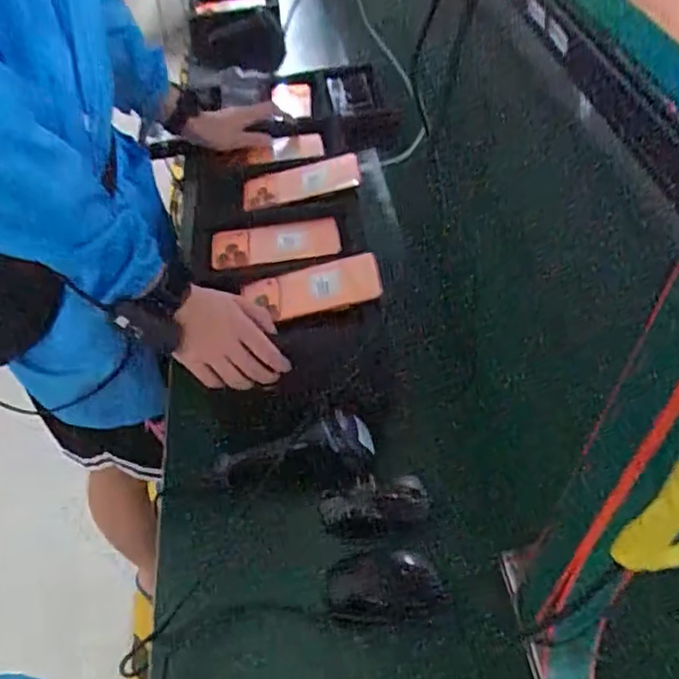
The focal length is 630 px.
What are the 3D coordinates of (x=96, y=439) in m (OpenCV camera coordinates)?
(-0.340, 0.139, 0.861)

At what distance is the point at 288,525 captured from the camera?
643 mm

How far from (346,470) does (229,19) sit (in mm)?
1492

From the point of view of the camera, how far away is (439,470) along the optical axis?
0.656m

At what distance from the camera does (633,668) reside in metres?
0.521

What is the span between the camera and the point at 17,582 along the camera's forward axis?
6.427 feet

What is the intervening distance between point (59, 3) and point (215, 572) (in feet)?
1.865

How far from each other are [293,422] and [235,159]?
529 mm

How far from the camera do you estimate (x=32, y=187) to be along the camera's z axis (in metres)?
0.569

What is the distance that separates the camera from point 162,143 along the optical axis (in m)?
1.076

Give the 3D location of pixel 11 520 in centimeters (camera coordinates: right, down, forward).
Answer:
(-104.5, 57.7, 193.4)

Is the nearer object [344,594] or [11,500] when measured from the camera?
[344,594]

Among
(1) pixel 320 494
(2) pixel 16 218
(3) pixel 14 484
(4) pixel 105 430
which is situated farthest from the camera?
(3) pixel 14 484

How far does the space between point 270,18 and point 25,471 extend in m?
1.493

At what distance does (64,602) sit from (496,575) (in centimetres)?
185.4

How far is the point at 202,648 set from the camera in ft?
1.891

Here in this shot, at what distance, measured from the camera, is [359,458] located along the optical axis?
67.3 centimetres

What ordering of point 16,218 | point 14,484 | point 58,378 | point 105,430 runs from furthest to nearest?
point 14,484
point 105,430
point 58,378
point 16,218

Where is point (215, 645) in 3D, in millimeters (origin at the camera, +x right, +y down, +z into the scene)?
(-117, 289, 578)

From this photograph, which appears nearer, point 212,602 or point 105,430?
point 212,602

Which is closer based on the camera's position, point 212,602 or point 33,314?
point 212,602

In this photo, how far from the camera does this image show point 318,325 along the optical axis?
70.6 cm

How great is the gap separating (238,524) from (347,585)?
4.99 inches
